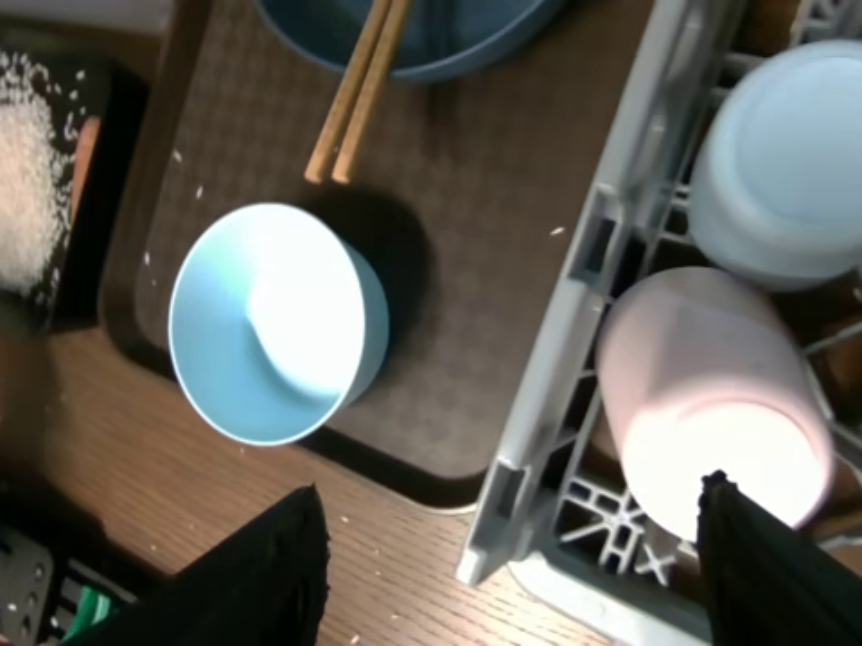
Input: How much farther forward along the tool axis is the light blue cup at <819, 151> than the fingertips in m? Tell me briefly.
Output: I'd say 0.084 m.
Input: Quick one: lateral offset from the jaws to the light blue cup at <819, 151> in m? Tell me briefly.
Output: About 0.083 m right.
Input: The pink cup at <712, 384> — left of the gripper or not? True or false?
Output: false
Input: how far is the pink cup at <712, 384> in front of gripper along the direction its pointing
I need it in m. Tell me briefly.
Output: Looks like 0.071 m.
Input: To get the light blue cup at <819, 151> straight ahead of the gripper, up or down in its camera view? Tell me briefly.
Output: Needs to go up.
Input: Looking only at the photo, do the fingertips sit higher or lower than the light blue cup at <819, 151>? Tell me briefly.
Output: In the photo, the fingertips appear lower than the light blue cup at <819, 151>.
